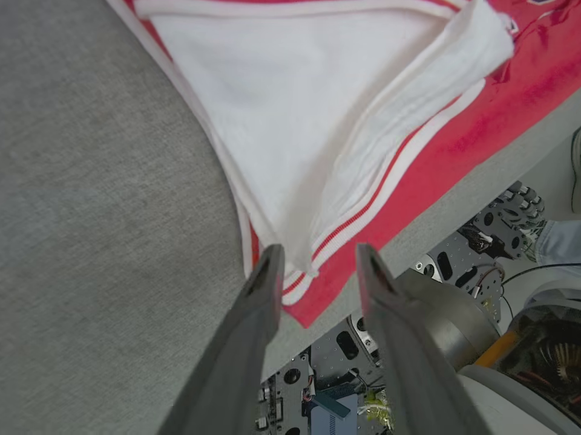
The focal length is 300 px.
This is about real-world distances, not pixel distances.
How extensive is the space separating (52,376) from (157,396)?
48 mm

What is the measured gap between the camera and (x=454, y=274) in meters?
0.544

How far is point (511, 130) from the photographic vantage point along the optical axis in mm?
202

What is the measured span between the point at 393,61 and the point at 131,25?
0.120 m

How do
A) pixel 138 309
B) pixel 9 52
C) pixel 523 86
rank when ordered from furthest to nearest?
pixel 523 86 → pixel 138 309 → pixel 9 52

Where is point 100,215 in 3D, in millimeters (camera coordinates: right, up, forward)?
(-76, 1, 127)

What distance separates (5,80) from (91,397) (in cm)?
13.8

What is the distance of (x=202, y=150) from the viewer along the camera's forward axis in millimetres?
136

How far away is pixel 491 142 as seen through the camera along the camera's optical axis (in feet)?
0.648

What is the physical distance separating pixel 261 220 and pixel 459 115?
144 millimetres

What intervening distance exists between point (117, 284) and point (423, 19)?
0.203 metres

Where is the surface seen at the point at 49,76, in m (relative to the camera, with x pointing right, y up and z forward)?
(-0.085, 0.050, 0.113)

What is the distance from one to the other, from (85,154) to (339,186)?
0.111m

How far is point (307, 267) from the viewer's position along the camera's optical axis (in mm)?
163

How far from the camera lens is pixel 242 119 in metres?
0.138

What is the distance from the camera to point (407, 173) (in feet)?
0.579

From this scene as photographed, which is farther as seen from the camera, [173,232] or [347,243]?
[347,243]

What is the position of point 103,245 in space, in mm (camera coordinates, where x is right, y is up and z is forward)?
(-77, -12, 130)

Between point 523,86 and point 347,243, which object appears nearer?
point 347,243

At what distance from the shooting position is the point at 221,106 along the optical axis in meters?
0.133

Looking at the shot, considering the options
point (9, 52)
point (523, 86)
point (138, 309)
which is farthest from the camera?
point (523, 86)

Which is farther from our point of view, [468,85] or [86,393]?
[468,85]

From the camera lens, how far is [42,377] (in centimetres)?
13.3
